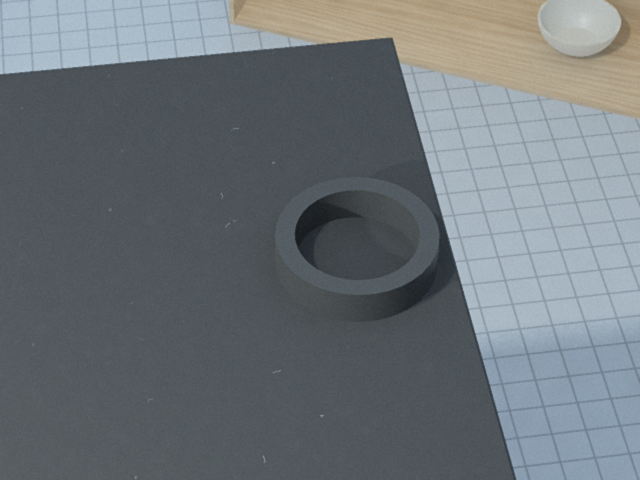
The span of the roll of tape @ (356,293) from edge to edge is 10 cm.
